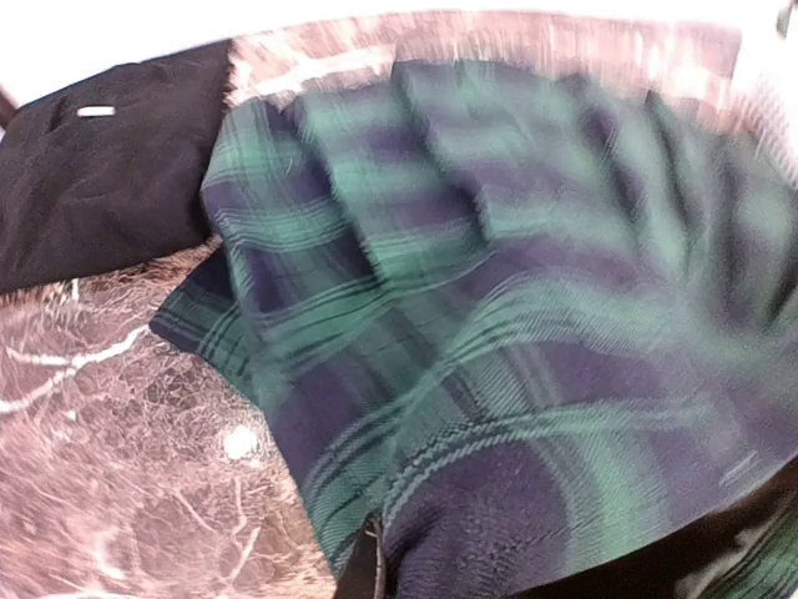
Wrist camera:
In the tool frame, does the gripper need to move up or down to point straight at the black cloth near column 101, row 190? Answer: Move up.
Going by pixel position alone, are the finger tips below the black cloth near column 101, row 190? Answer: Yes.
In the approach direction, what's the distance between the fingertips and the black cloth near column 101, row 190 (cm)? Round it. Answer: About 22 centimeters along the axis.
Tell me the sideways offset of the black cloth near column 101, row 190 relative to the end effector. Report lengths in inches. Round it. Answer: My estimate is 9 inches left.
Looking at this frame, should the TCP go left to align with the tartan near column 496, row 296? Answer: No.
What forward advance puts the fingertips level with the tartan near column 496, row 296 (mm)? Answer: Approx. 121 millimeters.
